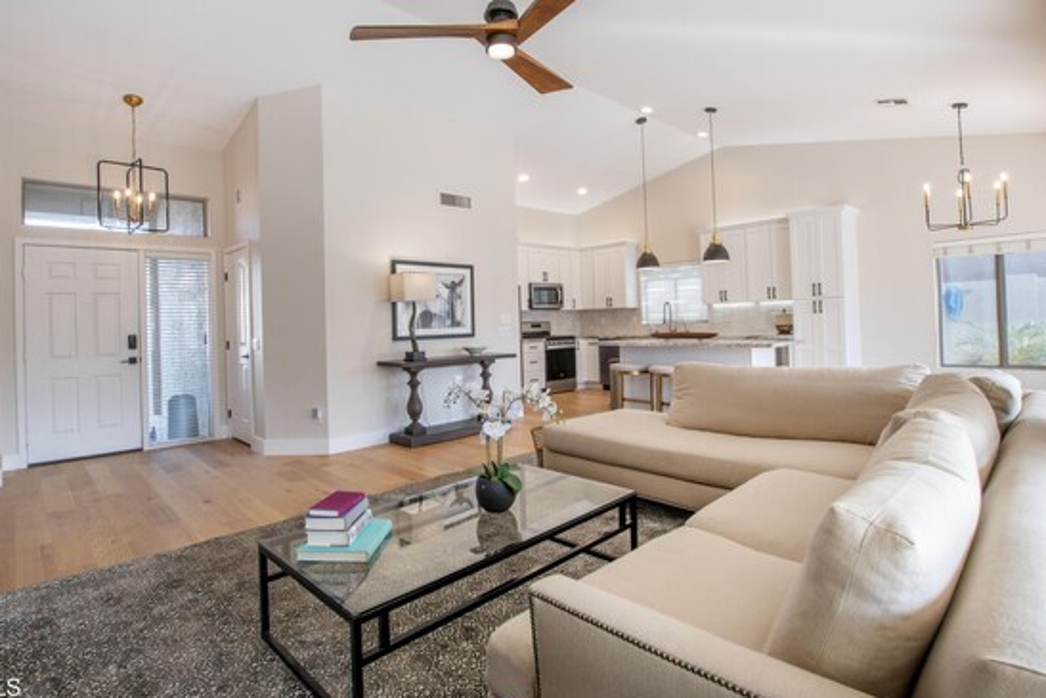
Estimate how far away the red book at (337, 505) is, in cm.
197.3
